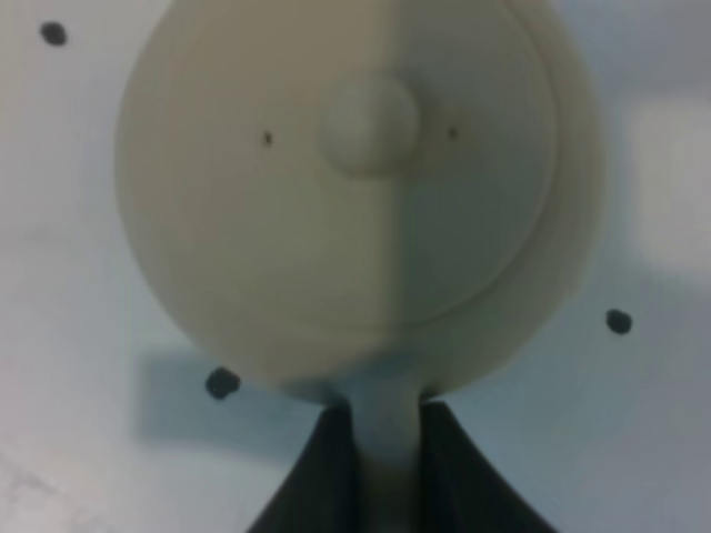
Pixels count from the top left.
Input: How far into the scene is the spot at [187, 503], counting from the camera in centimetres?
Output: Around 17.2 cm.
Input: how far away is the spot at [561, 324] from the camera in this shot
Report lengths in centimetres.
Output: 19.0 cm from the camera.
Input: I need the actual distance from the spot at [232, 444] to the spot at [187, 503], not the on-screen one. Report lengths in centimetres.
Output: 1.8 cm
